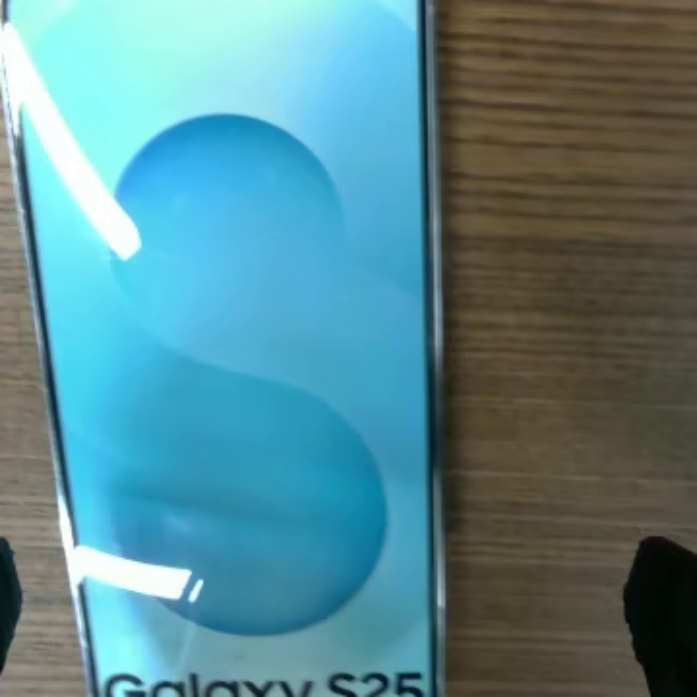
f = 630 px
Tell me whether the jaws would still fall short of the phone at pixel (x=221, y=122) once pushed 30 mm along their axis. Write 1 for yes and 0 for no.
1
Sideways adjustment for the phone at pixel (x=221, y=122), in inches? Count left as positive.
+0.7
